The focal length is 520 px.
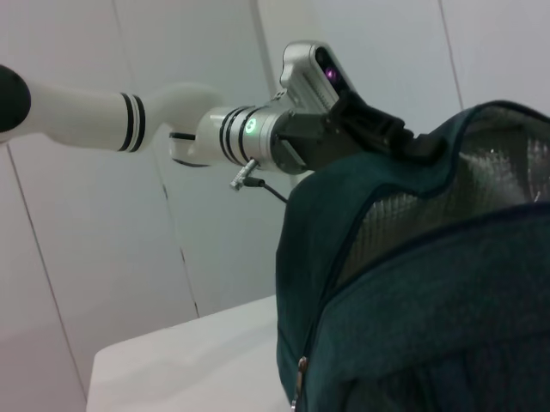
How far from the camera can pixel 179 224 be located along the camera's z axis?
4.756 feet

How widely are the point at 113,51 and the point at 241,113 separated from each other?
2.965 feet

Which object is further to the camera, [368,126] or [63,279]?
[63,279]

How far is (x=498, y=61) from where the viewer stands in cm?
60.6

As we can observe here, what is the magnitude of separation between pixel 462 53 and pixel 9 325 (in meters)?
1.304

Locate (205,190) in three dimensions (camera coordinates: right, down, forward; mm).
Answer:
(-209, -49, 1446)

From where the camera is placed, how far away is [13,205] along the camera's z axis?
1.350 meters

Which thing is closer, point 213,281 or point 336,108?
point 336,108

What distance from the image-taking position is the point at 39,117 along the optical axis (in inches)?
18.24

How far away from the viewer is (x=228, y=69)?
1.332 meters

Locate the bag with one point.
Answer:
(412,284)

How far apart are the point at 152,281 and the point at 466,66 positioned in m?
1.064

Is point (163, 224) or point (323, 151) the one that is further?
point (163, 224)

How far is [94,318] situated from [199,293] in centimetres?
28.7

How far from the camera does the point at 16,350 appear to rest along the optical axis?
4.631 ft

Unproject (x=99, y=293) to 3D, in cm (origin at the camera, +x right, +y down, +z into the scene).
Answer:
(-49.5, 23.6, 142.9)

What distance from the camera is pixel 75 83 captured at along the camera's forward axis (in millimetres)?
1290

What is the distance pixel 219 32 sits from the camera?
1313mm
